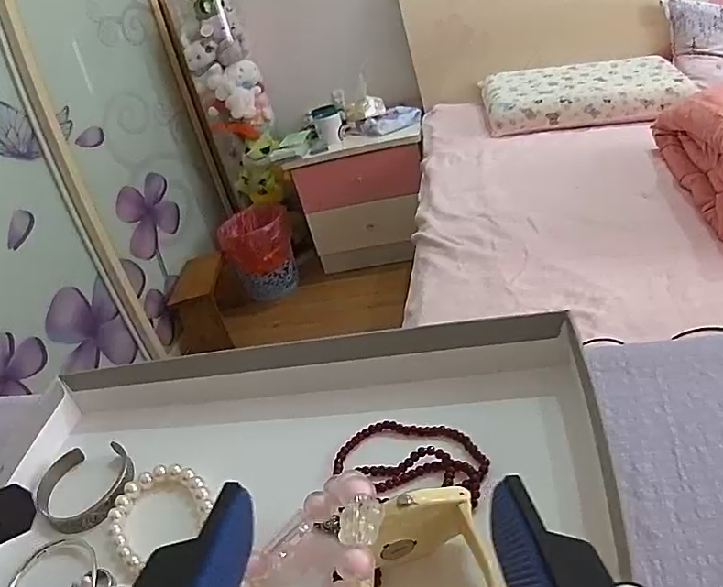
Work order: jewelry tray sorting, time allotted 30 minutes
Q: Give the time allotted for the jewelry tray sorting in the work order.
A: 30 minutes
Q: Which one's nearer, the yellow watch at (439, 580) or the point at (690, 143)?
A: The yellow watch at (439, 580)
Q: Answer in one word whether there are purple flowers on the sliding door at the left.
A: Yes
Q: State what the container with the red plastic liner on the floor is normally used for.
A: It is normally used for holding trash.
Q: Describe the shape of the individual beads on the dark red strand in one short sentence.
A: The beads are small and round.
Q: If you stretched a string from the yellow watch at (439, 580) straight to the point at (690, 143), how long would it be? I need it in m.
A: Around 1.22m
